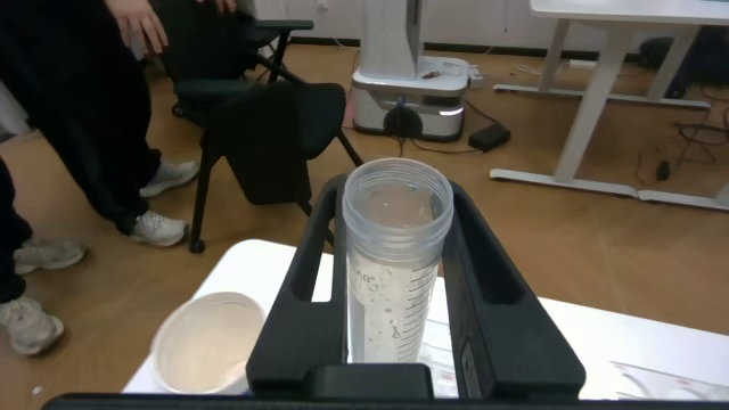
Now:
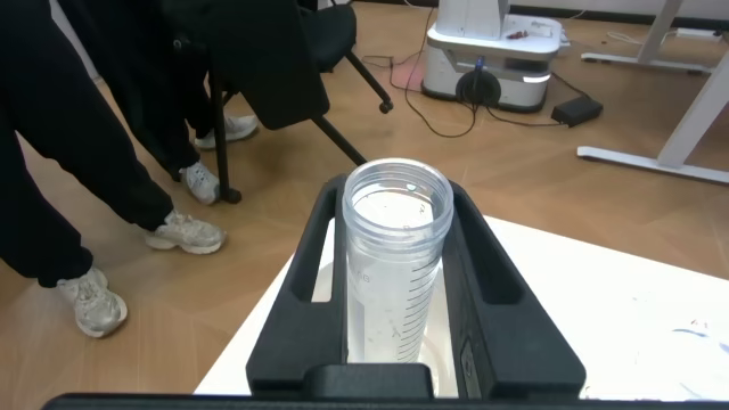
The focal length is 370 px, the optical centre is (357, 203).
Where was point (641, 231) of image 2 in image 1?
[543, 240]
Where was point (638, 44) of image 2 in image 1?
[538, 75]
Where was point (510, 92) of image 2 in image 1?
[430, 125]
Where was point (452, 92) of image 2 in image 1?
[381, 127]
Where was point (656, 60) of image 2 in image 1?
[553, 89]
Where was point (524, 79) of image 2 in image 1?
[440, 113]
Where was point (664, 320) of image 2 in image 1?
[441, 320]
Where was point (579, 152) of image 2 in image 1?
[491, 174]
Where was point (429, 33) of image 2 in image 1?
[355, 76]
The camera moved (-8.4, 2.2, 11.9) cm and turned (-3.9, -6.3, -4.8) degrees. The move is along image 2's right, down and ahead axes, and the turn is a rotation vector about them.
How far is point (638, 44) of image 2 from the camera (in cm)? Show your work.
Same point in image 1: (538, 75)
Lens distortion: small
With the camera's turn undone = (538, 75) rotated by (3.9, 6.3, 4.8) degrees = (610, 56)
Parallax in x = 610 - 638 = -28 px
Pixels from centre = 610 - 357 = 253 px
Depth = (focal length × move right - pixels from centre × move ahead) / parallax = (370 × (-8.4) - 253 × 11.9) / (-28) = (-3108 - 3010.7) / (-28) = -6118.7 / (-28) = 218.5 cm
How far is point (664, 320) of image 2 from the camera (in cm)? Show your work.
Same point in image 1: (441, 320)
Lens distortion: small
With the camera's turn undone = (441, 320) rotated by (3.9, 6.3, 4.8) degrees = (474, 304)
Parallax in x = 474 - 664 = -190 px
Pixels from centre = 474 - 357 = 117 px
Depth = (focal length × move right - pixels from centre × move ahead) / parallax = (370 × (-8.4) - 117 × 11.9) / (-190) = (-3108 - 1392.3) / (-190) = -4500.3 / (-190) = 23.7 cm
